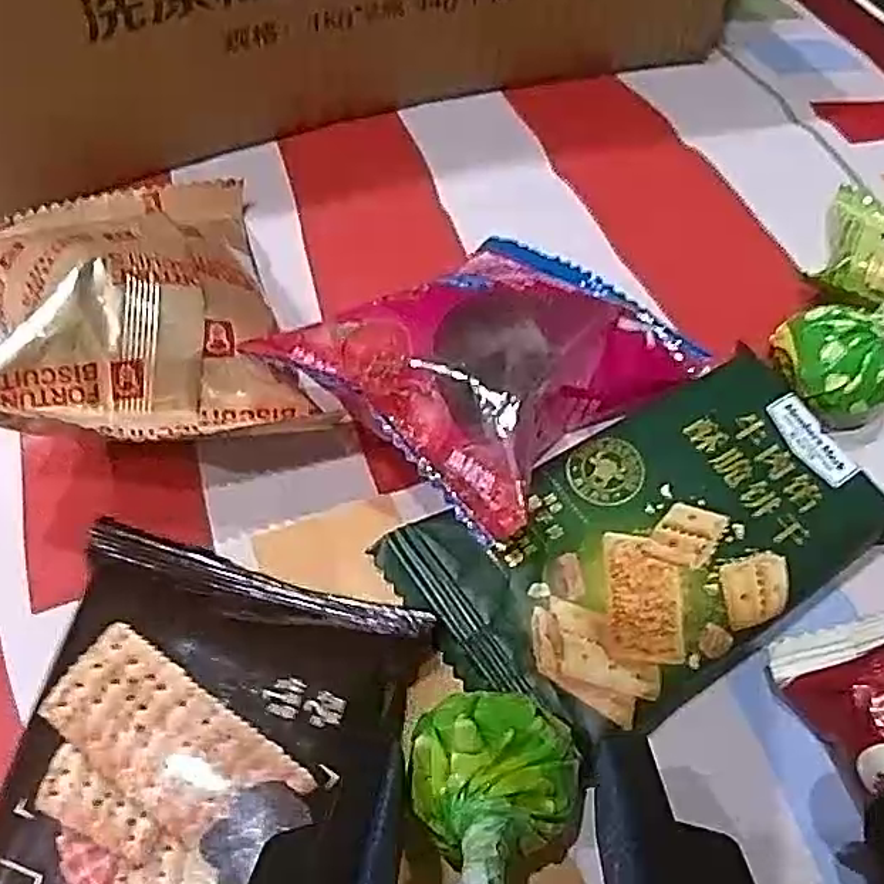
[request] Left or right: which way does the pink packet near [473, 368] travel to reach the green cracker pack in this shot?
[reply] Right
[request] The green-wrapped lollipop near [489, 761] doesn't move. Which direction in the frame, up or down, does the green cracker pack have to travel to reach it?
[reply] Down
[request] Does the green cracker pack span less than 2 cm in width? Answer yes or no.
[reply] No
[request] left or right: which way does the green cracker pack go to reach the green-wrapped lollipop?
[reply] Left
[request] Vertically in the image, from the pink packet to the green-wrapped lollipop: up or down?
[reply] Down
